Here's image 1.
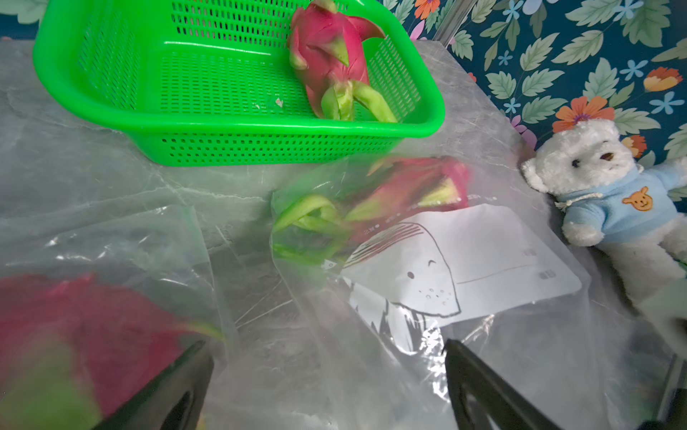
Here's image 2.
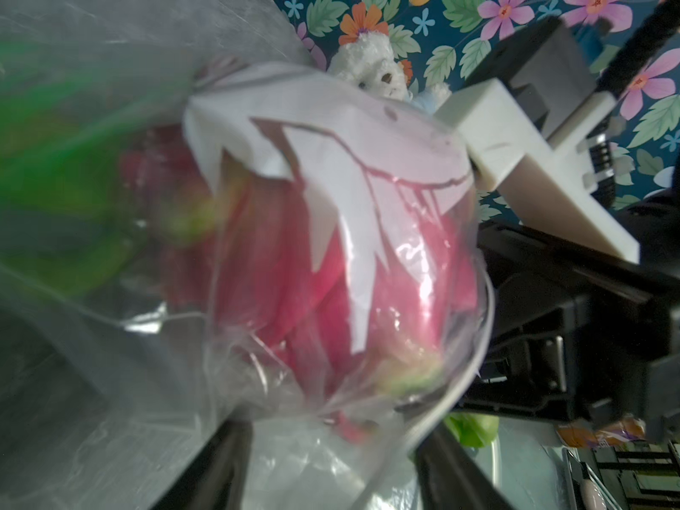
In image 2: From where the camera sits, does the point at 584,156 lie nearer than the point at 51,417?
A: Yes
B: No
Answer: A
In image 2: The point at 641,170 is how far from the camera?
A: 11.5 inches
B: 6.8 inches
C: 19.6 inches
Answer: C
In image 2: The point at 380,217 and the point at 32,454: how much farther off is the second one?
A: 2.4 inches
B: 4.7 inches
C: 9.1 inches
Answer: A
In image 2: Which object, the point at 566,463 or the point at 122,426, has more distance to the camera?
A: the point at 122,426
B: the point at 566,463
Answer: B
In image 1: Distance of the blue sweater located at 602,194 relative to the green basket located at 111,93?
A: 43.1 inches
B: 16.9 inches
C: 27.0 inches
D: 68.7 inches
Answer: C
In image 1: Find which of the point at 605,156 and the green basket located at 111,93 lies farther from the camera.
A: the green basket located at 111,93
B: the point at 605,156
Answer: B
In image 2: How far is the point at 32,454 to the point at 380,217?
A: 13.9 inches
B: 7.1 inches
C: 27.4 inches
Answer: B
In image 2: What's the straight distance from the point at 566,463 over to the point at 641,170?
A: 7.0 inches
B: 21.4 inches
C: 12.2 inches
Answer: B
